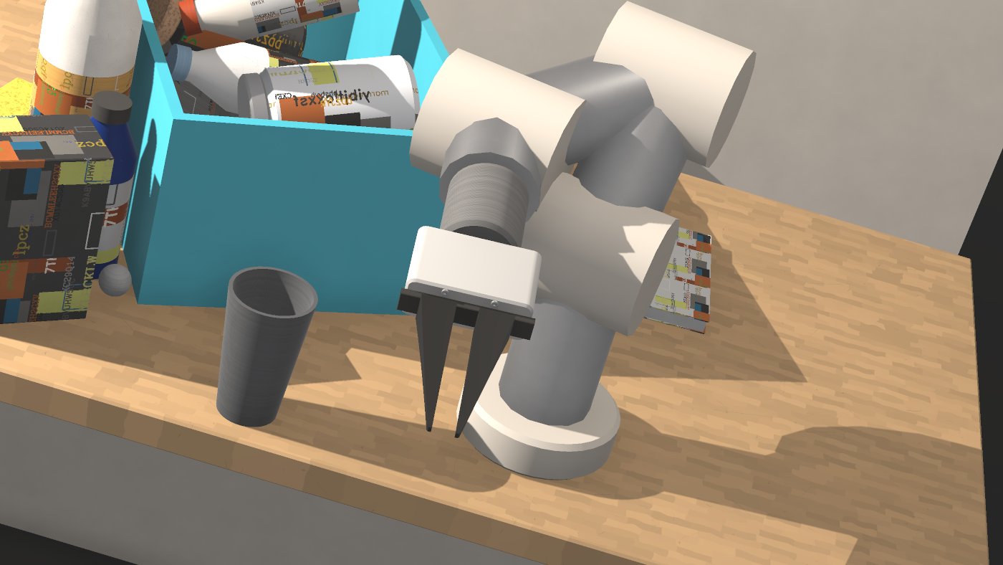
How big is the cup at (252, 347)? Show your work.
True size ≈ 11.9 cm
Edges: (227, 419), (281, 269)
Size in pixels = √((281 − 227)² + (419 − 269)²) = 159 px
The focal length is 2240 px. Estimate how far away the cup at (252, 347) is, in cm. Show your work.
Depth = focal length × true size / size in pixels = 2240 × 11.9 / 159 = 167.6 cm
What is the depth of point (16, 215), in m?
1.647
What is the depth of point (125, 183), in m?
1.743
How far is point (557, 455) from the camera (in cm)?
168.8
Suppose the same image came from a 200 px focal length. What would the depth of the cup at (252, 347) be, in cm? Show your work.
Depth = focal length × true size / size in pixels = 200 × 11.9 / 159 = 15.0 cm
